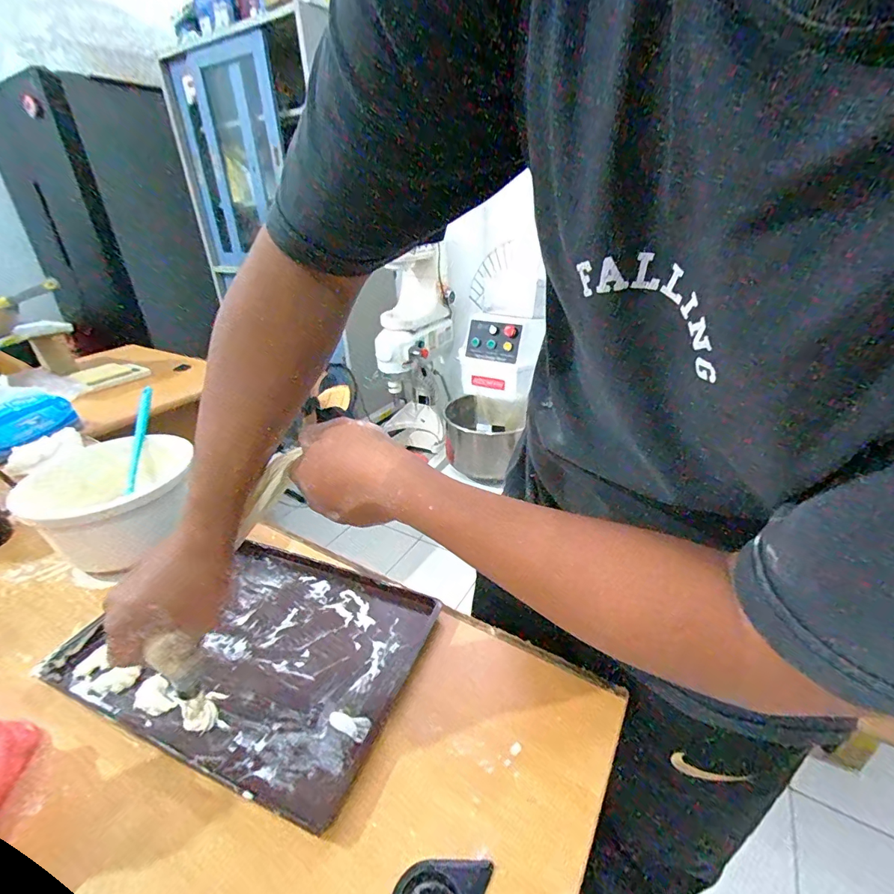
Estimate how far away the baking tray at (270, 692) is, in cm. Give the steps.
Edge pixels: (46, 658), (338, 815)
Physical size ≈ 37.8 cm
Size in pixels = √((338 − 46)² + (815 − 658)²) = 332 px
Focal length ≈ 440 px
Depth = focal length × physical size / size in pixels = 440 × 37.8 / 332 = 50.1 cm
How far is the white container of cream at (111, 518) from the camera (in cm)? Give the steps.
Edge pixels: (7, 504), (183, 504)
Physical size ≈ 25.8 cm
Size in pixels = 183 − 7 = 176 px
Depth = focal length × physical size / size in pixels = 440 × 25.8 / 176 = 64.5 cm
